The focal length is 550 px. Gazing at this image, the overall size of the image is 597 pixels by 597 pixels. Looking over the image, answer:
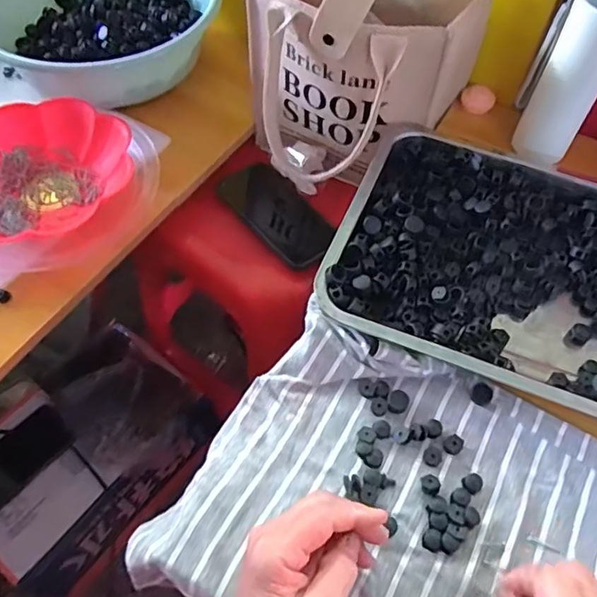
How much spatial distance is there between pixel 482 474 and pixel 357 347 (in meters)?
0.13

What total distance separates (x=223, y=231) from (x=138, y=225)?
12.6 centimetres

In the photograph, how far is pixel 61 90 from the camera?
634 mm

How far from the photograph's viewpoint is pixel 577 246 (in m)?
0.51

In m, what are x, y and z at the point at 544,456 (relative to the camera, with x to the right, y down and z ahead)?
(0.190, 0.122, 0.422)

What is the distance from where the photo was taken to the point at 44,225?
0.58m

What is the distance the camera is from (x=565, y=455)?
42.2 centimetres

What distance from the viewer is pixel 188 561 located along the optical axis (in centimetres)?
38.4

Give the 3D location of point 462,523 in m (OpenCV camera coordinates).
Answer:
(0.116, 0.158, 0.388)

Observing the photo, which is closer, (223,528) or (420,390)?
(223,528)

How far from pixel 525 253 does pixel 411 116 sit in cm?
18.6

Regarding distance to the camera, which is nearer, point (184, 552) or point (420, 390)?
point (184, 552)

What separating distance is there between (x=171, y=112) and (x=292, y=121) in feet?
0.61

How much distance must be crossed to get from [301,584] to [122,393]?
519mm

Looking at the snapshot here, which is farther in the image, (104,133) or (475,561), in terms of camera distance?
(104,133)

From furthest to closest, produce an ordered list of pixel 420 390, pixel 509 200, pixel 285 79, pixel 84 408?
1. pixel 84 408
2. pixel 285 79
3. pixel 509 200
4. pixel 420 390

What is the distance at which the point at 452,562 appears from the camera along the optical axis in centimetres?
38.2

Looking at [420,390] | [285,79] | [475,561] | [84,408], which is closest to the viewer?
[475,561]

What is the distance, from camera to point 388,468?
0.42 m

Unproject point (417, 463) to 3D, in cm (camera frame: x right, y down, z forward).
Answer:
(9.1, 12.6, 41.9)

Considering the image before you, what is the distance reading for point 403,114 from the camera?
0.57m

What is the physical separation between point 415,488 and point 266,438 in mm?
119

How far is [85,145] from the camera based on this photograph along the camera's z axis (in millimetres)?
631
